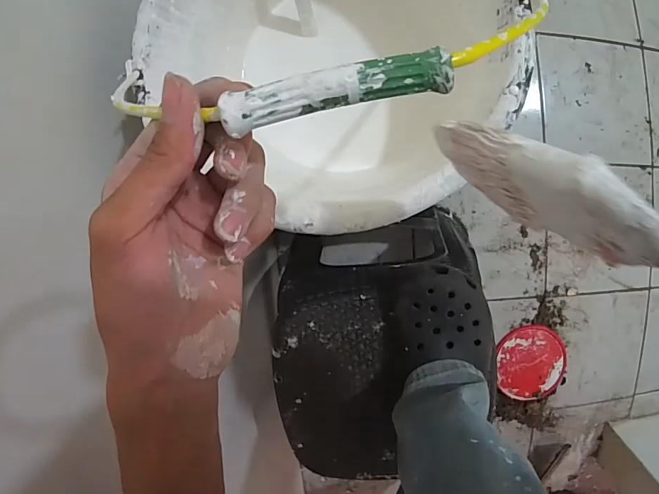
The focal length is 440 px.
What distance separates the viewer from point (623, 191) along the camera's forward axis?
0.105 m

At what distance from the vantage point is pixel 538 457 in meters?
0.985

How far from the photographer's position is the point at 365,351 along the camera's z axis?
0.505 meters

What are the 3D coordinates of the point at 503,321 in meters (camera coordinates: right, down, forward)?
(0.398, 0.169, 0.934)

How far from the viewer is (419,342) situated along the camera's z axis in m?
0.442

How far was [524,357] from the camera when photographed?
0.927 meters

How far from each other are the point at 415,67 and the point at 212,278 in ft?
0.386

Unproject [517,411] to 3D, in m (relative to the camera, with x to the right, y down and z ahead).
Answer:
(0.458, 0.401, 0.939)

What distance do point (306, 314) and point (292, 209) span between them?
0.241m

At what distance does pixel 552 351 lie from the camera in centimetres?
91.4

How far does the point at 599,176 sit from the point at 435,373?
343 millimetres

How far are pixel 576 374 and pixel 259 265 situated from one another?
81.7cm

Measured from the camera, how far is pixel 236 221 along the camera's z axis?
0.535 ft

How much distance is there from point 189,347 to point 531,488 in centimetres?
25.5

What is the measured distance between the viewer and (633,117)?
83.8cm

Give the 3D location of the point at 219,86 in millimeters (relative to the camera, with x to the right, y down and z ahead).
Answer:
(-40, -58, 145)

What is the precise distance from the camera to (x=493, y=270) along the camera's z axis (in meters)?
0.911
